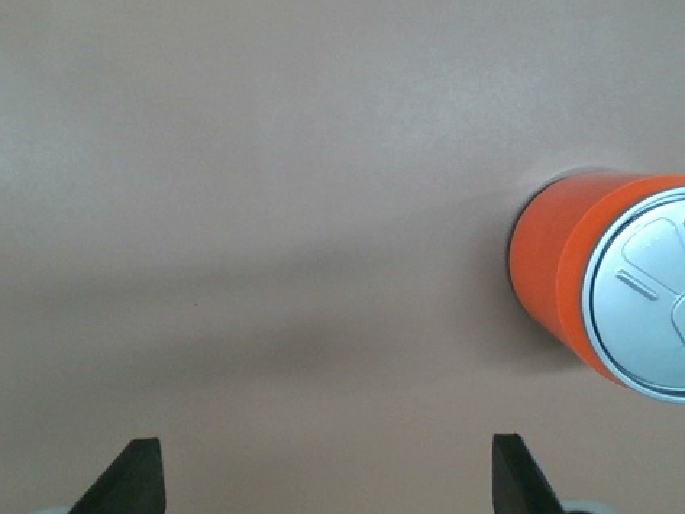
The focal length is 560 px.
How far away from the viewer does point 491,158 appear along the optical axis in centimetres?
59.6

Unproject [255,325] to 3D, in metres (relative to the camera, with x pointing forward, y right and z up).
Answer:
(0.646, -0.098, -0.077)

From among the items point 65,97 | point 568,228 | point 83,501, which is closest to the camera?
point 83,501

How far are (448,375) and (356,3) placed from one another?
420 millimetres

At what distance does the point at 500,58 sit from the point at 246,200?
1.027ft

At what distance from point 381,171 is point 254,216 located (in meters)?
0.15

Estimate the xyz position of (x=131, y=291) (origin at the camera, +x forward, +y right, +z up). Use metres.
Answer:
(0.651, -0.241, -0.039)

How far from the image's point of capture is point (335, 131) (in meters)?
0.60

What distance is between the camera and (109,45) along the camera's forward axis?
610 millimetres

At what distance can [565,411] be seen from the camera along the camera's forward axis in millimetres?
634

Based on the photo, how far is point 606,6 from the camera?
563 mm

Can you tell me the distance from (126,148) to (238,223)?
0.15 m

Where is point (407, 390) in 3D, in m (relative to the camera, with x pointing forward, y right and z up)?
(0.644, 0.075, -0.152)

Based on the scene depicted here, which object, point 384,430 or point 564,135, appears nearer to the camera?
point 564,135

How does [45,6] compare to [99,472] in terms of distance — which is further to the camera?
[99,472]

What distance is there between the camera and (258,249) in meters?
0.63

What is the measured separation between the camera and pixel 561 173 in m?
0.59

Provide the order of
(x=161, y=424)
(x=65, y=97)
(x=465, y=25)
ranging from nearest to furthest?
(x=465, y=25), (x=65, y=97), (x=161, y=424)

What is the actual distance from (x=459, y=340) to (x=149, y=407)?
37.0cm

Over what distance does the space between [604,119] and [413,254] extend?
0.25 m

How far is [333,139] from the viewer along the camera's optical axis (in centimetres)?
60.6

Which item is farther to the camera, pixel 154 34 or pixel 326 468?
pixel 326 468

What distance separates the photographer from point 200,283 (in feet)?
2.11
